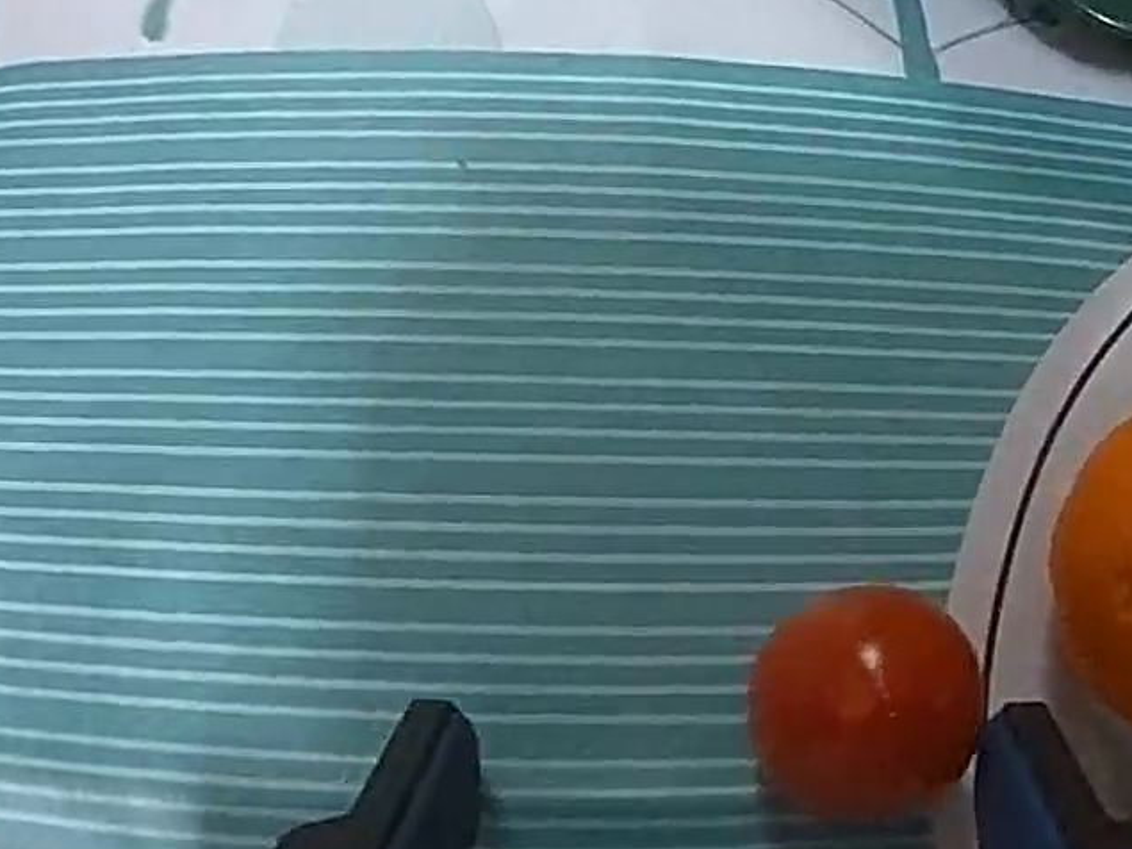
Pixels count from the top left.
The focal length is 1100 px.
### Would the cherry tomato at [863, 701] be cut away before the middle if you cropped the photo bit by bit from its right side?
Yes

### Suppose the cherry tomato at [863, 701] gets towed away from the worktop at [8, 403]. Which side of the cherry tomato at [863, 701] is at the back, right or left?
Left

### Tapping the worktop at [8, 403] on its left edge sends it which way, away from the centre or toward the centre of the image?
Toward the centre

